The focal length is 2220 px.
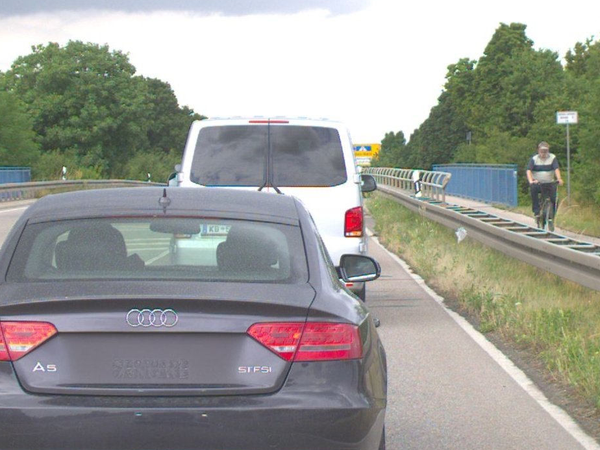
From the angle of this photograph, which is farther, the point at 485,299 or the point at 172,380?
the point at 485,299

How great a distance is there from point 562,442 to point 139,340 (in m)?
4.70

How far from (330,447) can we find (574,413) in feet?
19.2

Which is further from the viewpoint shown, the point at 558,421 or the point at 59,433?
the point at 558,421

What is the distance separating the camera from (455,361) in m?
17.2

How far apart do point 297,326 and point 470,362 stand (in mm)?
9339

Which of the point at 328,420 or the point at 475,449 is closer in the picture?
the point at 328,420

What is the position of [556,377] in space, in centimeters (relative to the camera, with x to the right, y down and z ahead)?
(182, 108, 1582)

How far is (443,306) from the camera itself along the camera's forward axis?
24104 millimetres

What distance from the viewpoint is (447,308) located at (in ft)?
77.5

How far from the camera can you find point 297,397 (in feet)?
26.5

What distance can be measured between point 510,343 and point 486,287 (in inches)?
234

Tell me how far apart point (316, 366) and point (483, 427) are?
16.1ft

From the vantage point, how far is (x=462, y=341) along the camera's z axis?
19.2 m

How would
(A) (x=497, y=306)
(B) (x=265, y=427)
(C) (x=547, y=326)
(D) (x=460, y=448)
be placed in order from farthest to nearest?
(A) (x=497, y=306) → (C) (x=547, y=326) → (D) (x=460, y=448) → (B) (x=265, y=427)

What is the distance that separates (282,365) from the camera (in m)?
8.07

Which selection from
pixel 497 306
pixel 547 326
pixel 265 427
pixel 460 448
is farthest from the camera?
pixel 497 306

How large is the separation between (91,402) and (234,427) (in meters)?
0.53

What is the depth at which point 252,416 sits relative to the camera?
26.4 ft

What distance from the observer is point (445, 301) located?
24.8 m

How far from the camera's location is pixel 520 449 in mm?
11951

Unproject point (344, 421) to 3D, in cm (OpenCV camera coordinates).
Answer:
(16, 71, 811)

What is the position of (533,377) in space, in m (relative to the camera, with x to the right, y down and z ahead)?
(1.68, 1.09, 16.01)
